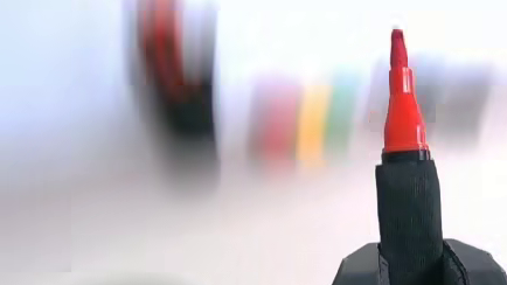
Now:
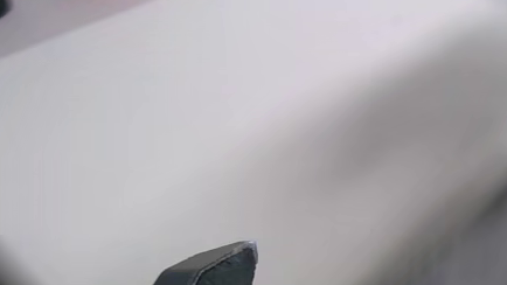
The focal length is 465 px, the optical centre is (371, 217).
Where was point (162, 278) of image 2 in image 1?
on the gripper
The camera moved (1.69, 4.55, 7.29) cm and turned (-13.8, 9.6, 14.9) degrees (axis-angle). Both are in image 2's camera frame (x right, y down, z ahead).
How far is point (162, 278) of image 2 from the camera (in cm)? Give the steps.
In image 1: it moves with the camera, so can't triangulate
Depth by eye ≈ 7.5 cm
